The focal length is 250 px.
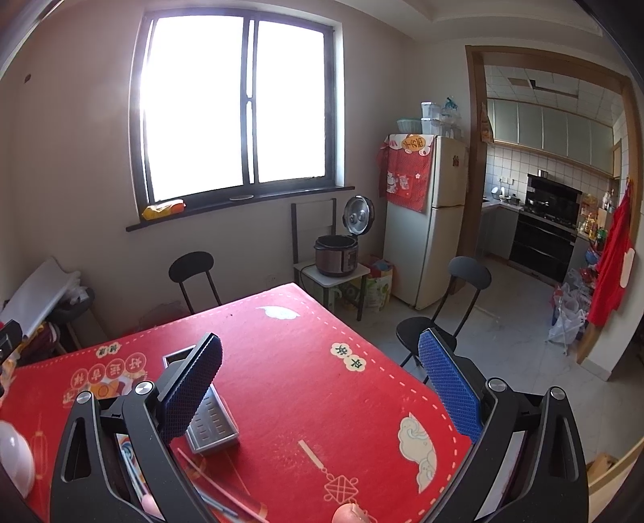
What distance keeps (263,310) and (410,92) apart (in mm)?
2328

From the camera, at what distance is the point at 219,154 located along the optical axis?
1.34 meters

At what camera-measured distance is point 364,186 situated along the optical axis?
1928 mm

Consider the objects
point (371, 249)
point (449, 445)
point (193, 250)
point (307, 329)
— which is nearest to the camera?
point (449, 445)

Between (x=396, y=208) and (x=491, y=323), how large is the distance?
1.28 meters

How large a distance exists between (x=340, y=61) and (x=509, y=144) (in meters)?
2.69

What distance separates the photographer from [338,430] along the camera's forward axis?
0.40 m

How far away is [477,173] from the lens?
166.4cm

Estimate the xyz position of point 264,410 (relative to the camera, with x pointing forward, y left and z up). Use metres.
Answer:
(0.446, 0.110, -0.293)

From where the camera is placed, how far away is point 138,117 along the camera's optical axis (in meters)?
0.91

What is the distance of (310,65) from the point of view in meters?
1.40

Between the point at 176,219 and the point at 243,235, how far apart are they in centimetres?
43.8

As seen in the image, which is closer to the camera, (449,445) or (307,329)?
(449,445)

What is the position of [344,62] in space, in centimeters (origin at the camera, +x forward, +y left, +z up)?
(138.5, -20.3, 154.5)

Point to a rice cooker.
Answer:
(336,249)

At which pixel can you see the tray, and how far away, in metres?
(211,422), 0.402 metres

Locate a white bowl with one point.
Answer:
[13, 459]

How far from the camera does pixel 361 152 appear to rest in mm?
1784

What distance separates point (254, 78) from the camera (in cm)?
121.6
